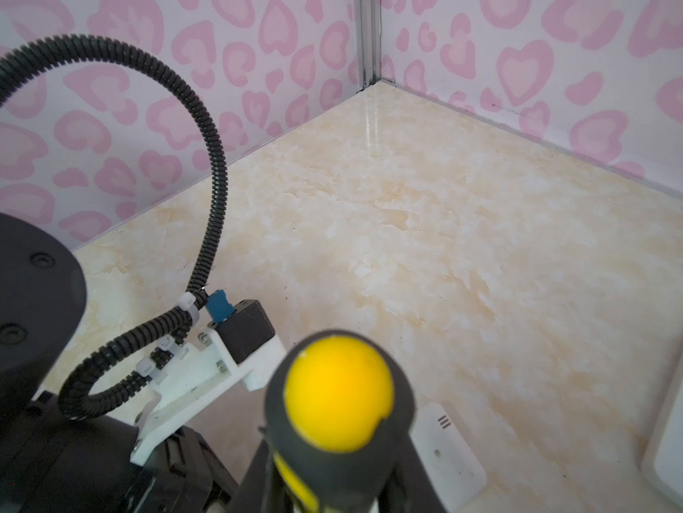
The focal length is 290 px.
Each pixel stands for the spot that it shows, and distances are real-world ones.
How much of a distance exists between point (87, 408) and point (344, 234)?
259 mm

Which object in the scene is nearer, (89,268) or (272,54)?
(89,268)

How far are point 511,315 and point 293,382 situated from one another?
250 mm

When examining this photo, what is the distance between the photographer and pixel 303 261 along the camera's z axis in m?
0.321

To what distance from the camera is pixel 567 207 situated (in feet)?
1.058

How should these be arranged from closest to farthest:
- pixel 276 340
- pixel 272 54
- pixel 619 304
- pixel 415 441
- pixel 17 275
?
pixel 17 275
pixel 276 340
pixel 415 441
pixel 619 304
pixel 272 54

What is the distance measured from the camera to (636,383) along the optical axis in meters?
0.219

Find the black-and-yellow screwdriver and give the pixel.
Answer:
(338, 400)

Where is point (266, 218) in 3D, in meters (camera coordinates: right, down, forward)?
(-0.099, -0.046, 0.370)

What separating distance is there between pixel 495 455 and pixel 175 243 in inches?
15.27

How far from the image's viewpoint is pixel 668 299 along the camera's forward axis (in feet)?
0.827

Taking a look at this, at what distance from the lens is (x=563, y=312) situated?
0.256m

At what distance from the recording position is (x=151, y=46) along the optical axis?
1.262 feet

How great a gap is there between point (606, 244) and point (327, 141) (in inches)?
14.35

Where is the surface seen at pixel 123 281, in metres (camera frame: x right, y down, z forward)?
(-0.263, 0.028, 0.336)

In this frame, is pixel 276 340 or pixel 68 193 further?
pixel 68 193

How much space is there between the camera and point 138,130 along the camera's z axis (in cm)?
42.4

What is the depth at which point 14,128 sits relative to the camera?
0.343 meters
